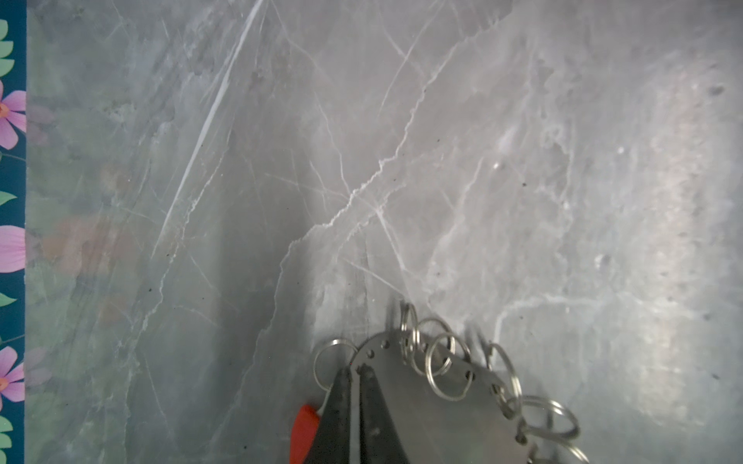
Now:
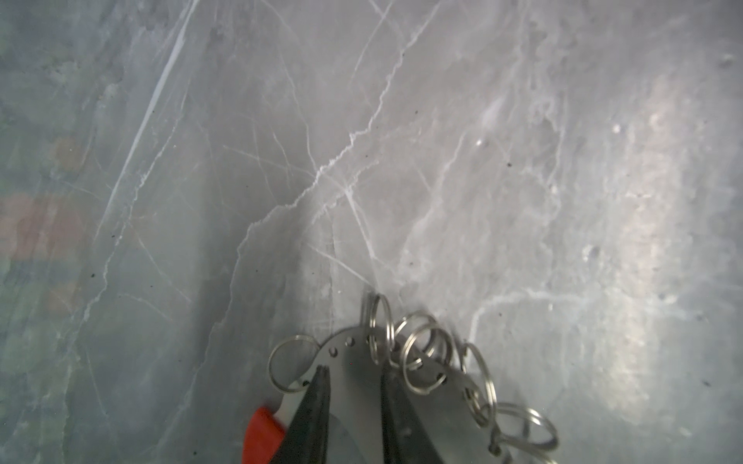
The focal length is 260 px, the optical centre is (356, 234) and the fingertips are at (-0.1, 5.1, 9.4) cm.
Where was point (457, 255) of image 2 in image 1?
[480, 265]
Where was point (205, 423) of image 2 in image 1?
[254, 420]
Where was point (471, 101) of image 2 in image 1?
[487, 130]
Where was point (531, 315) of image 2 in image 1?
[550, 318]
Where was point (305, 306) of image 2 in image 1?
[343, 314]
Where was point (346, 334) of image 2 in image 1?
[380, 337]
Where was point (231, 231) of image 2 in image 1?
[274, 248]
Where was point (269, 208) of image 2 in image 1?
[308, 227]
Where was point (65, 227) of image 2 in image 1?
[124, 247]
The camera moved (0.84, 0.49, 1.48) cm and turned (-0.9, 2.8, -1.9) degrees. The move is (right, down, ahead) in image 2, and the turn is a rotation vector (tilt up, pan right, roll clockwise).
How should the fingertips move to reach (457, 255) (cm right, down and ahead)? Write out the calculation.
Same point in image 1: (480, 265)
Lens distortion: small
With the camera's turn undone = (480, 265) rotated by (0.9, -2.8, 1.9) degrees = (464, 264)
Parallax in y = 264 - 255 = 9 px, too small to triangulate
Depth by eye ≈ 9.7 cm
Right of the camera = (x - centre x) * depth / focal length = (457 - 356) * 9.7 / 260 = 3.8 cm
Down from the camera = (y - centre y) * depth / focal length = (255 - 234) * 9.7 / 260 = 0.8 cm
Offset = (right, down, depth) - fingertips = (3.8, 0.8, 9.7) - (-0.1, 5.1, 9.4) = (3.9, -4.3, 0.3) cm
Between the fingers? no
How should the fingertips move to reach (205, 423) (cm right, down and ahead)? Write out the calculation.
Same point in image 1: (254, 420)
Lens distortion: small
With the camera's turn undone = (254, 420) rotated by (0.9, -2.8, 1.9) degrees = (234, 414)
Parallax in x = 234 - 205 = 29 px
Pixels from centre = 234 - 356 = -122 px
Depth = (focal length * move right - pixels from centre * move ahead) / parallax = (260 * 0.84 - (-122) * 1.48) / 29 = (218.4 - (-180.56)) / 29 = 398.96 / 29 = 13.8 cm
Right of the camera ≈ -8.0 cm
Down from the camera ≈ 9.4 cm
Offset = (right, down, depth) - fingertips = (-8.0, 9.4, 13.8) - (-0.1, 5.1, 9.4) = (-7.9, 4.3, 4.4) cm
Between the fingers? no
